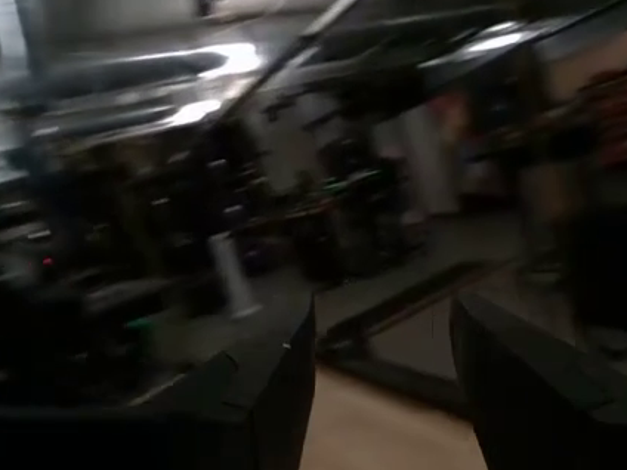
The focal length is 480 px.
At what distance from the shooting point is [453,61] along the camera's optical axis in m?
5.97

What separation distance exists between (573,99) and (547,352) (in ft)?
10.62

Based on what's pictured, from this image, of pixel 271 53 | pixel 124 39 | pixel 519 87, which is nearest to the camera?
pixel 519 87

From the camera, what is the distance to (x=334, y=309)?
426.5cm

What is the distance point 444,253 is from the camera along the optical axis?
495.7cm

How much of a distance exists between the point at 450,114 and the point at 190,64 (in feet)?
10.97

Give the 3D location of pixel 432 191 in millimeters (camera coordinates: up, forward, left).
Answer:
(579, 6266, -1583)

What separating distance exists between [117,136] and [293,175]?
2079 millimetres

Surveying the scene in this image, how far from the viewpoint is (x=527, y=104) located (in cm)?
271.4

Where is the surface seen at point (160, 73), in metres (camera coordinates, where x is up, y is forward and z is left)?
(1.704, 5.091, 1.602)

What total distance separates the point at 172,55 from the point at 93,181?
392.3 centimetres

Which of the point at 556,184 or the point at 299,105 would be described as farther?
the point at 299,105

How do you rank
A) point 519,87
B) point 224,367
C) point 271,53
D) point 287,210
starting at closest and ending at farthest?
1. point 224,367
2. point 519,87
3. point 271,53
4. point 287,210

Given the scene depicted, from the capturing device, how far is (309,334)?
3.84 inches

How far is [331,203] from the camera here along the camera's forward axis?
17.866 ft

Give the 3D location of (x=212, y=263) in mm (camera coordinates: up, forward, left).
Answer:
(-341, 5779, 1195)

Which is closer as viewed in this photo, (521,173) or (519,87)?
(519,87)

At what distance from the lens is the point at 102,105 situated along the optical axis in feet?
17.93

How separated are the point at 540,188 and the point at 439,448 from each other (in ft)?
9.99

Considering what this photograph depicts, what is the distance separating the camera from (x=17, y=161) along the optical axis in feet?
17.14

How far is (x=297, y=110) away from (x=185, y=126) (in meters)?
1.35

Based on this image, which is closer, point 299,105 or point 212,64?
point 212,64

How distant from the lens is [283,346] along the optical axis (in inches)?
3.11
